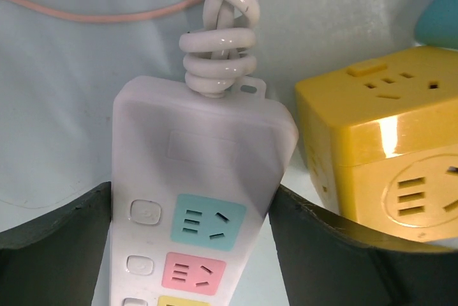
### To line the white power strip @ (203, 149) up vertically with the yellow adapter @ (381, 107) in the picture, must the white power strip slide to the left?
no

### If this image had been mistakenly mirrored left-to-right, on which side of the yellow adapter would the white power strip appear, left or right?
right

